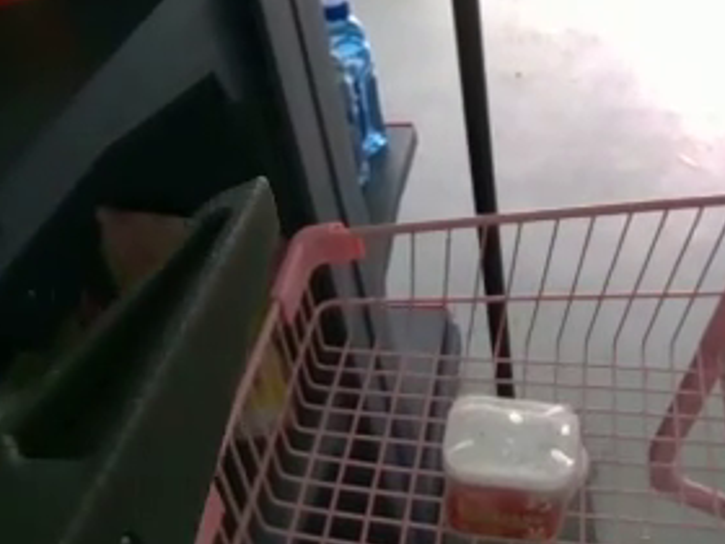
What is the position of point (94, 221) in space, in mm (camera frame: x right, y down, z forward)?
(-218, -43, 764)

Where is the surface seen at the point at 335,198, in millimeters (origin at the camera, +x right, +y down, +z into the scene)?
(-21, -66, 774)

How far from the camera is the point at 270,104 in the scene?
65.6 cm

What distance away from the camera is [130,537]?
0.087 metres

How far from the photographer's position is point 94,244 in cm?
78.2

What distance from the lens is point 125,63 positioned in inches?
18.76

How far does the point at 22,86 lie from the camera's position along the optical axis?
1.455ft

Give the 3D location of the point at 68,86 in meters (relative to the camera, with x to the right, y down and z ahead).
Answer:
(-0.139, -0.090, 0.440)

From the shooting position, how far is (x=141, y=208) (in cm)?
73.9

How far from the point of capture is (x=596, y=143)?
2009 millimetres

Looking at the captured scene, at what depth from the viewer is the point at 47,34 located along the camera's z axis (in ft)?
1.603

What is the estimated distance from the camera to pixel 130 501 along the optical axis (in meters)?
0.087
